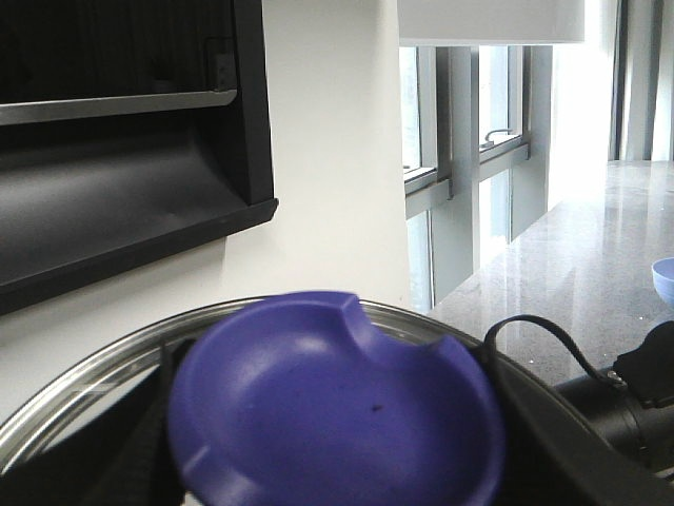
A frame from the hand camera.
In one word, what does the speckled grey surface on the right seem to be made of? Stone
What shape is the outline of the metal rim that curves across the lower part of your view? The rim is curved, like part of a circle.
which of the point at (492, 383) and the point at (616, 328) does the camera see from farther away That would be the point at (616, 328).
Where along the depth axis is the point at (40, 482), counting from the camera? 6.2 cm, roughly.
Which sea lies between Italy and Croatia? The Adriatic Sea
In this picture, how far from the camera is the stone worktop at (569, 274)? Approximately 112.0 cm.
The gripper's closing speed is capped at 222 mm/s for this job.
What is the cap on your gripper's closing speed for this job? 222 mm/s
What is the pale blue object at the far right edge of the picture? It looks like a small bowl or cup, only partly in view.
